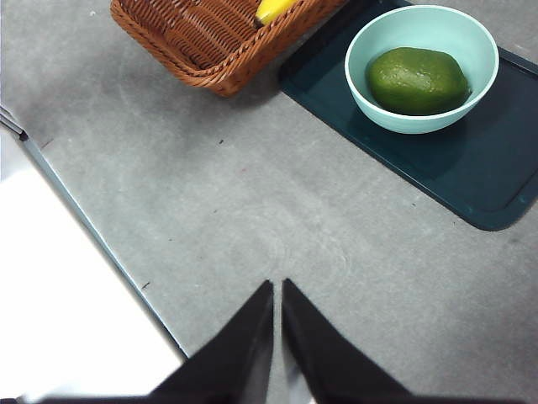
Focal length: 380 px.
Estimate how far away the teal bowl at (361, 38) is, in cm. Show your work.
True size ≈ 12.0 cm
Edge pixels: (351, 94), (494, 40)
Apparent size = sqrt((494 - 351)^2 + (94 - 40)^2) = 153 px
Distance = focal length * true size / apparent size = 380 * 12.0 / 153 = 29.8 cm
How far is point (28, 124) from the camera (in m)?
0.455
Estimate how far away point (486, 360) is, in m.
0.272
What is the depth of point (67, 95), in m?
0.460
